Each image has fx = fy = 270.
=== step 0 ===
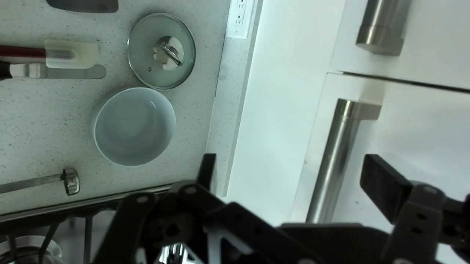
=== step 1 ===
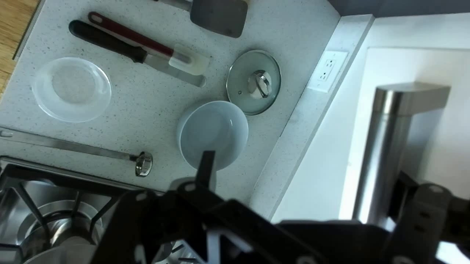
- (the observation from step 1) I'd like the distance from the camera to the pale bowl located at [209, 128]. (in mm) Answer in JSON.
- {"result_mm": 685}
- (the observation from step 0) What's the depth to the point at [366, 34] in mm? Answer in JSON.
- {"result_mm": 155}
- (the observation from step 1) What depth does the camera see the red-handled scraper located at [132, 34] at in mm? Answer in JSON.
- {"result_mm": 527}
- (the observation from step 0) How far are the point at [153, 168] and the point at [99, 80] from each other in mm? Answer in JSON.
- {"result_mm": 260}
